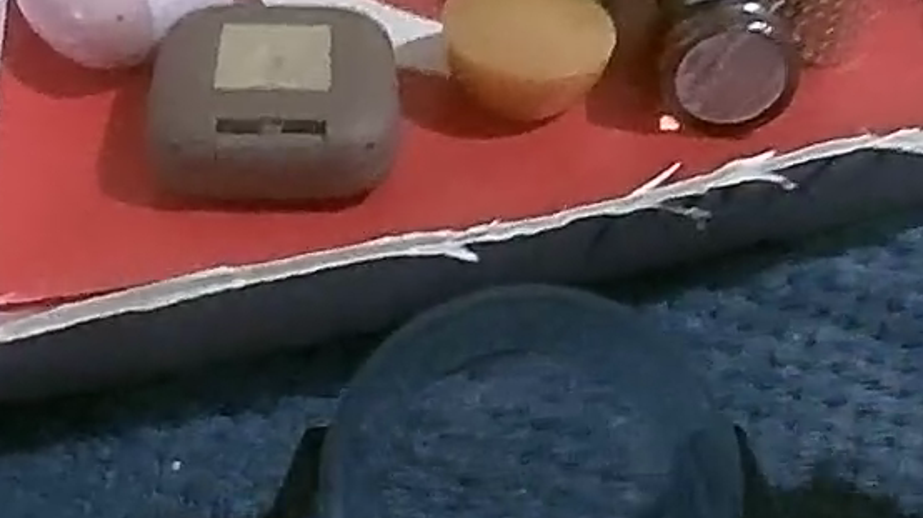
[request] Where would you grab the dark jar, its left or right side, to pull it in toward the middle of the image?
[reply] left
[request] If the orange cup were stacked directly on top of the dark jar, which way would the orange cup have to shift sideways in the image: left or right?
[reply] right
[request] Suppose the left side of the image were blacked out. Would the grey case at 270,110 be hidden?
[reply] yes
